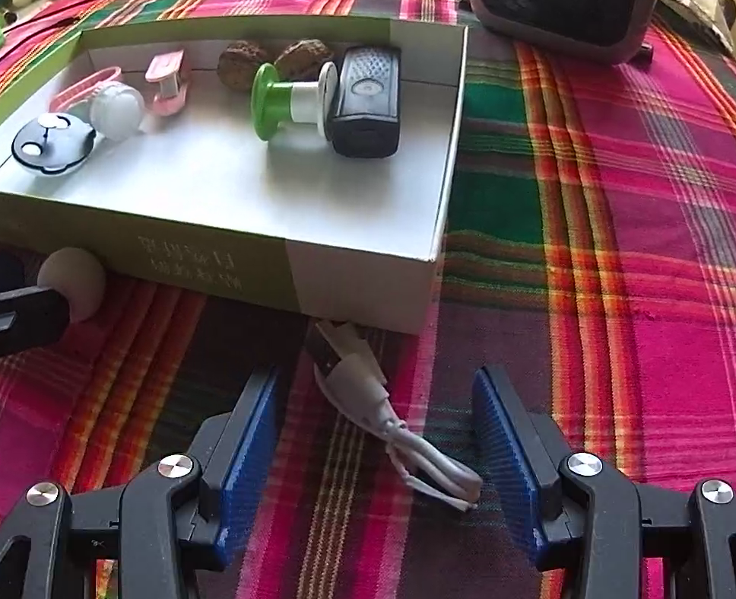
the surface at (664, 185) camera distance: 17.5cm
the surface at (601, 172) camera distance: 17.8cm
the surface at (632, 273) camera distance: 14.9cm
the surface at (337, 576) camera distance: 10.1cm
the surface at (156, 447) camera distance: 11.9cm
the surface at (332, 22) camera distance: 19.7cm
